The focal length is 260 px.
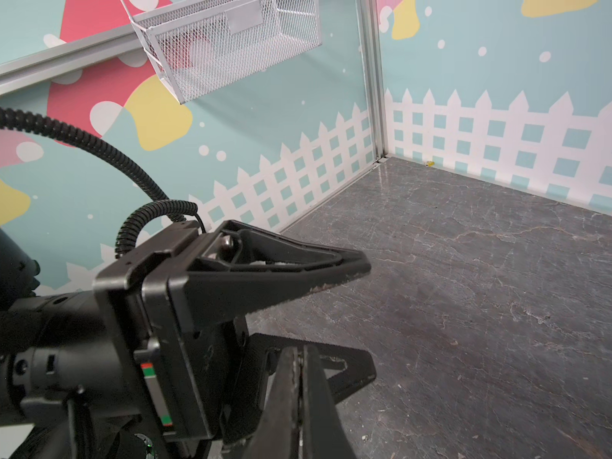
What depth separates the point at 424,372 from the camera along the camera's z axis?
32.9 cm

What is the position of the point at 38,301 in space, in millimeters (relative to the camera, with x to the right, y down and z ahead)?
(-130, 33, 123)

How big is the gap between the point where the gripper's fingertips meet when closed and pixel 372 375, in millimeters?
60

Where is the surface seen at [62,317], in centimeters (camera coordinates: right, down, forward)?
(-11.1, 3.7, 11.6)

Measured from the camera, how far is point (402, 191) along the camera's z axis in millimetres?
603

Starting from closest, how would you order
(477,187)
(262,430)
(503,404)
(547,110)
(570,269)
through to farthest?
(262,430) → (503,404) → (570,269) → (547,110) → (477,187)

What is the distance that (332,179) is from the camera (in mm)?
749

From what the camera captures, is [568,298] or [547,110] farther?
[547,110]

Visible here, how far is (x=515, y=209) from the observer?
1.552 ft

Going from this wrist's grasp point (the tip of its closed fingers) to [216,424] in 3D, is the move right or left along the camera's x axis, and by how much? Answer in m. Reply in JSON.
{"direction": "left", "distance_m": 0.035}

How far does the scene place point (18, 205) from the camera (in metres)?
0.398

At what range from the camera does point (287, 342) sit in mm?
150

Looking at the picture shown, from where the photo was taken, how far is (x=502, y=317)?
0.351 metres

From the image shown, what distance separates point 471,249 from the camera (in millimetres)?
438

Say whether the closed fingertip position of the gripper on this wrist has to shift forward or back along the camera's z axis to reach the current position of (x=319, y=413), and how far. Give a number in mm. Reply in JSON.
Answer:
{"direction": "back", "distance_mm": 31}

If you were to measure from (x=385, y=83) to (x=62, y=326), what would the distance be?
2.503ft

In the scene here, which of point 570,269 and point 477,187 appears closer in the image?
point 570,269

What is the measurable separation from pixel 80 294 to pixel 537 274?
514mm

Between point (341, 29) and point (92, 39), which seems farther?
point (341, 29)

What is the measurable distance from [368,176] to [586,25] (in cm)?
42.5

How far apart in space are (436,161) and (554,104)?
25.3 centimetres

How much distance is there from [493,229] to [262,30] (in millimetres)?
483

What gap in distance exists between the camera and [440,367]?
329mm

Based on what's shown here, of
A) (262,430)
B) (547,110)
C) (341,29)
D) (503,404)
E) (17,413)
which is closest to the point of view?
(262,430)

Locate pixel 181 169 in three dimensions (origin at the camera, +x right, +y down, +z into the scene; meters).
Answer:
(-0.253, -0.115, 0.512)

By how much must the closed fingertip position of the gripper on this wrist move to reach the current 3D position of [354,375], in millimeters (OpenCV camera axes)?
(28, 23, 40)

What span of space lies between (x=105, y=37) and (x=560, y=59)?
27.25 inches
